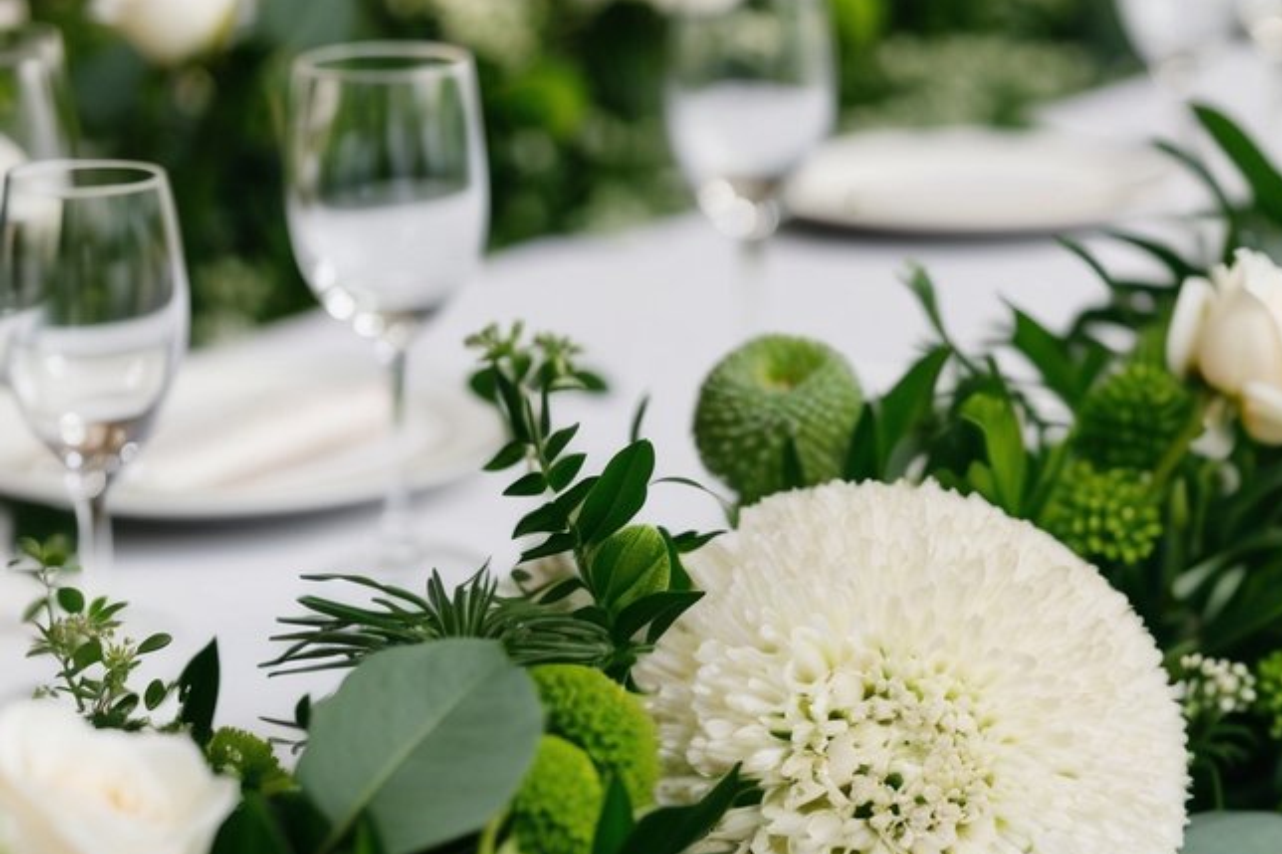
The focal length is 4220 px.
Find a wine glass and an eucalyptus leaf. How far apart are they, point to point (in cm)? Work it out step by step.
Wine glass: at (389, 206), depth ~ 160.3 cm
Eucalyptus leaf: at (423, 741), depth ~ 115.7 cm
Gap across the image ~ 17.7 cm
Depth gap = 160.3 - 115.7 = 44.6 cm
Distance = sqrt(gap across the image**2 + depth gap**2) = sqrt(17.7**2 + 44.6**2) = 48.0 cm
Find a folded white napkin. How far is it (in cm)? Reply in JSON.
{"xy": [257, 427], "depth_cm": 176.9}
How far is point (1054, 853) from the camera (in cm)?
122.8
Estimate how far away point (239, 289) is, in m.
2.250
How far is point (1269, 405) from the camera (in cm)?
137.1
